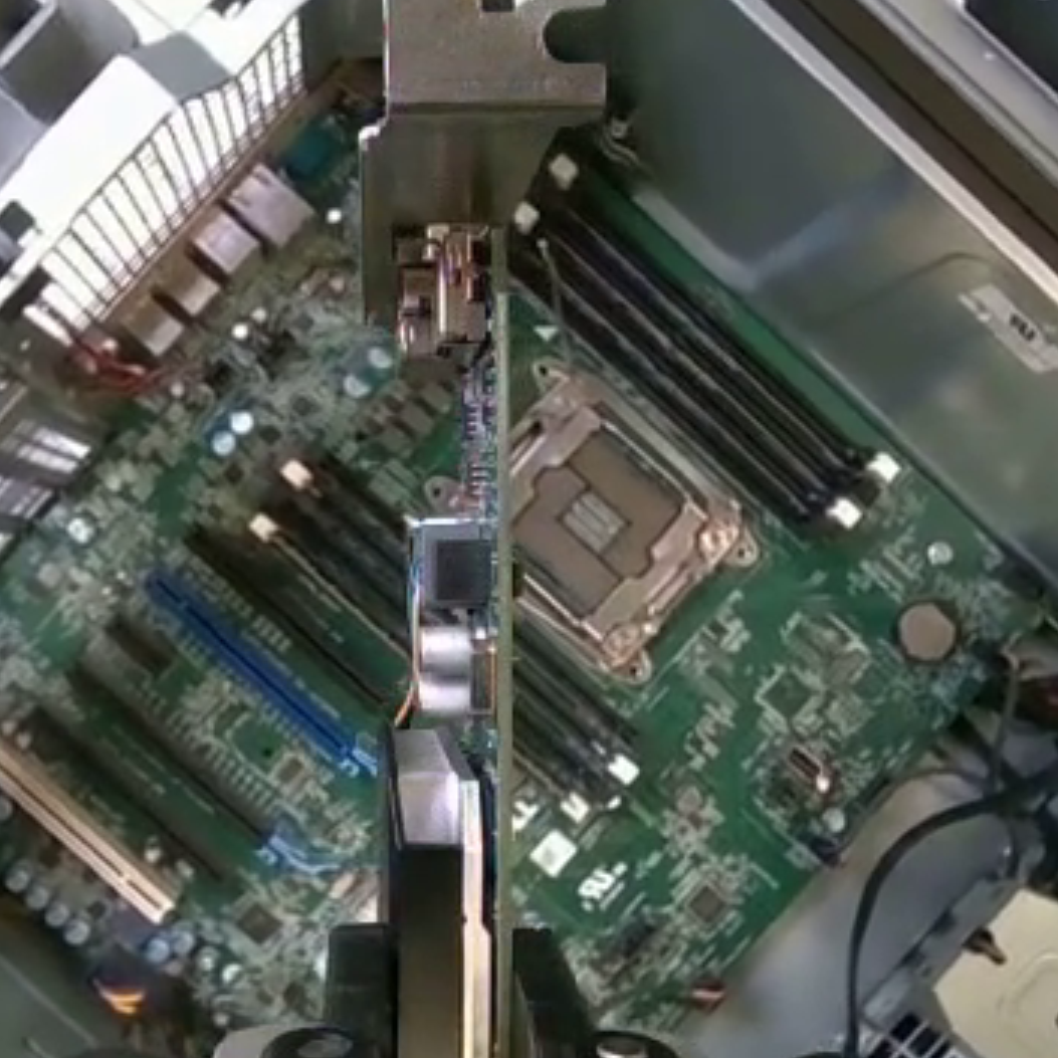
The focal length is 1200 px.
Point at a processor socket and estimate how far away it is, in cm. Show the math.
Pixel: (622, 525)
Edge pixels: (530, 611), (668, 451)
Size in pixels = sqrt((668 - 530)**2 + (611 - 451)**2) = 211 px
Real size ~ 7.2 cm
Depth = focal length * real size / size in pixels = 1200 * 7.2 / 211 = 40.9 cm
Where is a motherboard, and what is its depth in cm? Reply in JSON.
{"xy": [764, 613], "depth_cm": 41.3}
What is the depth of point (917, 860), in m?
0.43
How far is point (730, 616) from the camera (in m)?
0.41
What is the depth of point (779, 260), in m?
0.37
